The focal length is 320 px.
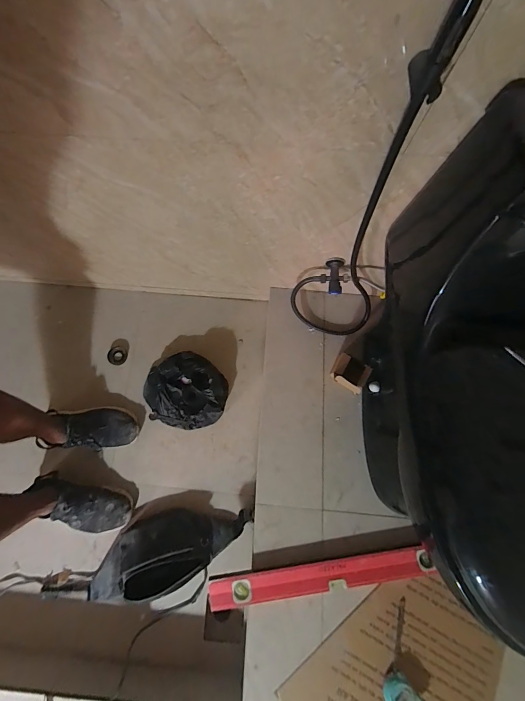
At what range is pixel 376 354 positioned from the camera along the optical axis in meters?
0.928

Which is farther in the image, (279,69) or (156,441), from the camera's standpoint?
(156,441)

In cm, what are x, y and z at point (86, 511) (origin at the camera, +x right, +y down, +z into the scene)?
(-47.7, 41.3, 88.5)

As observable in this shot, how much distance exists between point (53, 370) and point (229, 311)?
597mm

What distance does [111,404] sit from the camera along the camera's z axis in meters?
1.002

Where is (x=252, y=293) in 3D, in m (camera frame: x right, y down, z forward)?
(-0.044, -0.201, 1.041)

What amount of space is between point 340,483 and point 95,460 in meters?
0.691

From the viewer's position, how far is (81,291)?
104.2 cm

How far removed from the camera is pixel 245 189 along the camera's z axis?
58.1 centimetres

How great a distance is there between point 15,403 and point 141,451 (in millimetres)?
385

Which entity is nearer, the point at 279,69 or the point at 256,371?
the point at 279,69

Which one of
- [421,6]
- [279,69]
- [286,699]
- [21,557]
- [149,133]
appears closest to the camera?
[421,6]

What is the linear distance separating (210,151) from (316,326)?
0.600 meters

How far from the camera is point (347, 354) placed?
0.947 m

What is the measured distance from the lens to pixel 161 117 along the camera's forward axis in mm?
432

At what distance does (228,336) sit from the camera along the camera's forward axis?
1062 mm

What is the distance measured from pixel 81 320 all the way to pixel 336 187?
0.893m

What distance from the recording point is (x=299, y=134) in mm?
461

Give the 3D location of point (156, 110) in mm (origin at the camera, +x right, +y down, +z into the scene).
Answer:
(-157, -352, 423)

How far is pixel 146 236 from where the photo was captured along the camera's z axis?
0.741 m

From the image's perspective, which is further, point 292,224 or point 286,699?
point 286,699

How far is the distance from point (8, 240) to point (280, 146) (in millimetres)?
781

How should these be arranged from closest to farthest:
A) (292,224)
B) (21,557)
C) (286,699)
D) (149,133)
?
(149,133), (292,224), (286,699), (21,557)
